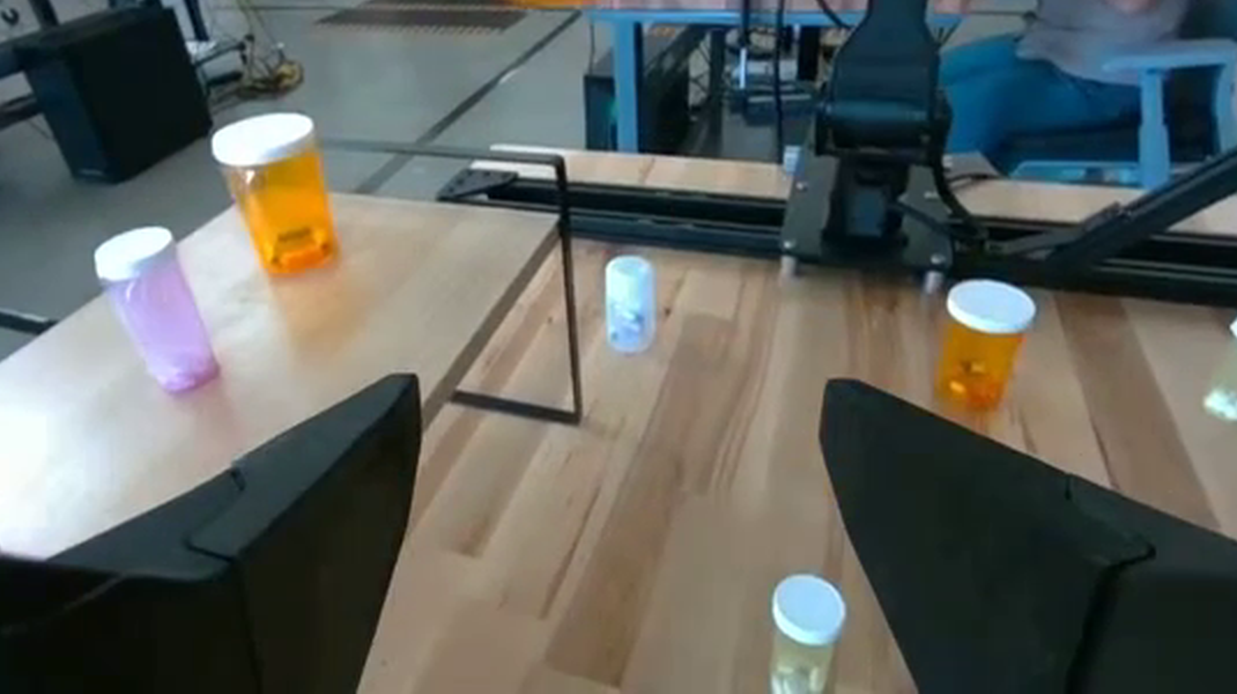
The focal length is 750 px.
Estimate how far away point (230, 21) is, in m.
4.61
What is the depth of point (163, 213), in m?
2.83
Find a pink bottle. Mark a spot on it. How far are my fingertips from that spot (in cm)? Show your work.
Where the fingertips would meet: pixel (638, 414), depth: about 11.0 cm
Pink bottle: pixel (139, 274), depth: about 26.9 cm
Ahead = object depth - fingertip depth = 26.9 - 11.0 = 15.9 cm
Right of the fingertips: about -16.5 cm
Down from the fingertips: about -2.3 cm
Distance = sqrt(ahead^2 + right^2 + down^2) = sqrt(15.9^2 + (-16.5)^2 + (-2.3)^2) = 23.0 cm
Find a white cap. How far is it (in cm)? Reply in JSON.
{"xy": [988, 304], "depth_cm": 43.6}
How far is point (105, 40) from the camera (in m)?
2.98
